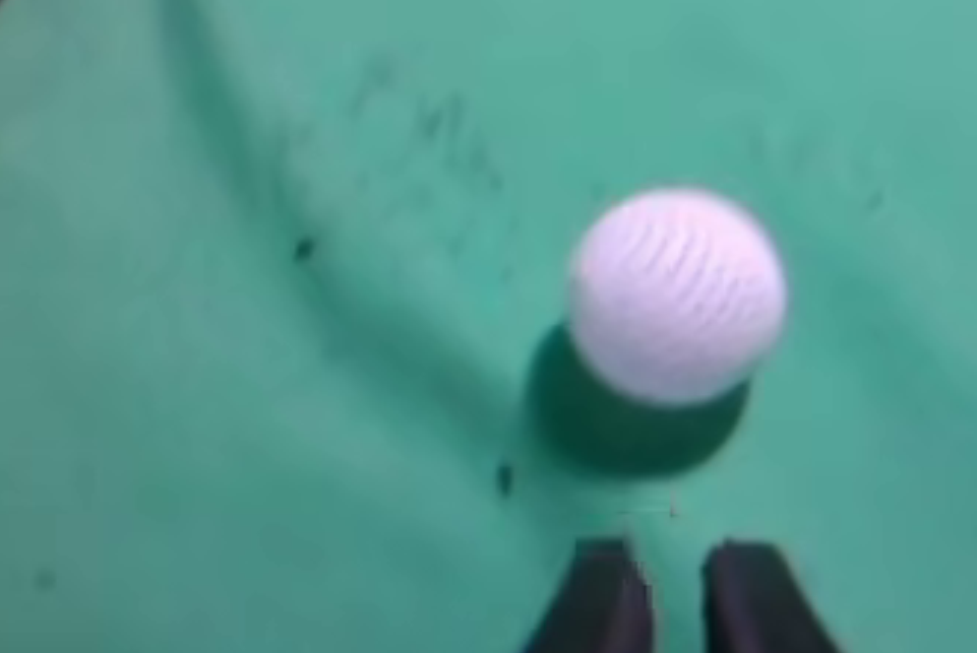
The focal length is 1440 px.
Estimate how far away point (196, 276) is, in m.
0.293
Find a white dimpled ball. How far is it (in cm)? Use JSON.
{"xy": [680, 291], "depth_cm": 24.5}
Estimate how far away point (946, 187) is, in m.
0.290
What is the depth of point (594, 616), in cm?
9.9
